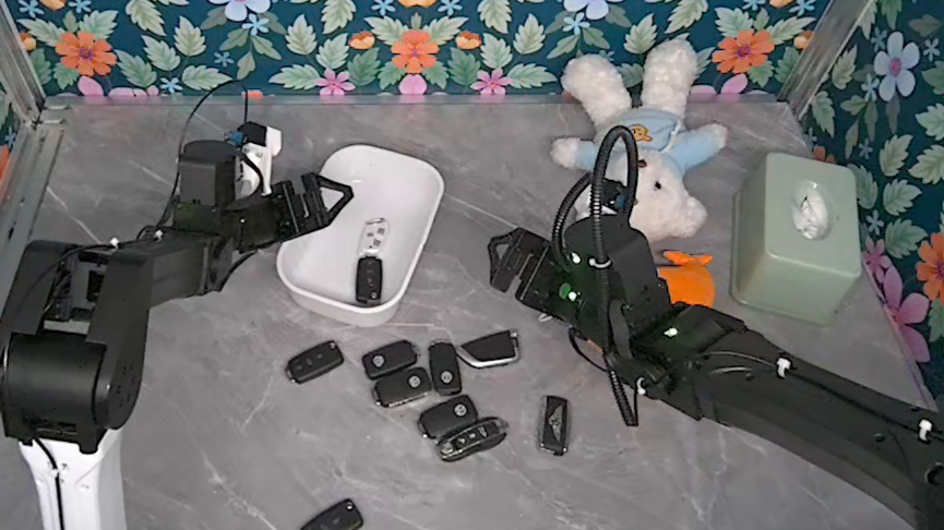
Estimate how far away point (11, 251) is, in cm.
108.6
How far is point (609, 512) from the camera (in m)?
0.853
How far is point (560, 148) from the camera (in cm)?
112.3
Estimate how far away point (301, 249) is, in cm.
104.1
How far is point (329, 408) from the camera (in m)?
0.918
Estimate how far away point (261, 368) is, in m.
0.955
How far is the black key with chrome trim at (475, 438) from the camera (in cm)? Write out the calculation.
Endpoints: (439, 454), (511, 423)
Actual size ≈ 8.8 cm
Size in the image = √((511 - 439)² + (454 - 423)²) = 78 px
Focal length ≈ 800 px
Depth = focal length × actual size / size in the image = 800 × 8.8 / 78 = 90.3 cm
